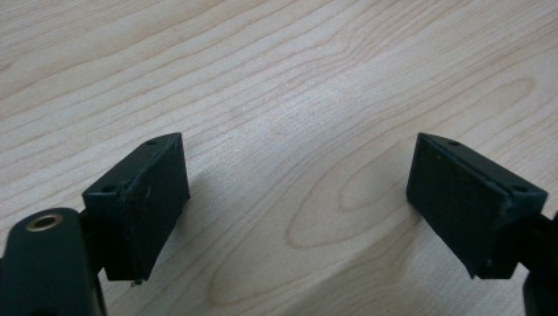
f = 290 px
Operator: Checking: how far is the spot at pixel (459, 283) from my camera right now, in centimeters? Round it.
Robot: Roughly 9 centimeters.
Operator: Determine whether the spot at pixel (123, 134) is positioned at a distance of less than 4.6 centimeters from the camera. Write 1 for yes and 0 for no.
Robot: 0
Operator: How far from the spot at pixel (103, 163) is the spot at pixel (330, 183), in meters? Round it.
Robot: Around 0.09 meters.
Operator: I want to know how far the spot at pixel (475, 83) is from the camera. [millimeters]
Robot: Close to 123 millimeters.
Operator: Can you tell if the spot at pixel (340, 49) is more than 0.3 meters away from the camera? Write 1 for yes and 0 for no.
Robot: 0
